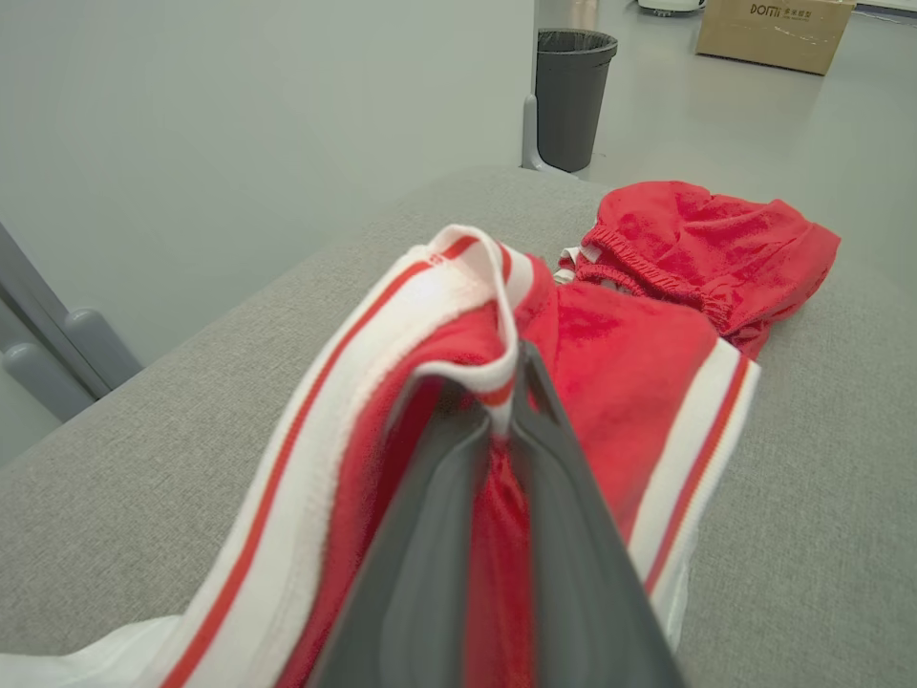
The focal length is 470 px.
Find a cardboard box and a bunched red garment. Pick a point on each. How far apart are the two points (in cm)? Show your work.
Cardboard box: at (777, 32), depth ≈ 208.9 cm
Bunched red garment: at (714, 240), depth ≈ 34.9 cm
Gap across the image ≈ 176.7 cm
Depth gap = 208.9 - 34.9 = 174.0 cm
Total distance = √(gap across the image² + depth gap²) = √(176.7² + 174.0²) = 248.0 cm
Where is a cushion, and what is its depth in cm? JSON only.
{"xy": [847, 535], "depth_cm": 23.8}
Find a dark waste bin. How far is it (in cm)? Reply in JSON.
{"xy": [574, 96], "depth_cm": 117.4}
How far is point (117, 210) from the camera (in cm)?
55.1
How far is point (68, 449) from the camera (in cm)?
25.9
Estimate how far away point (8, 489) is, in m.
0.239
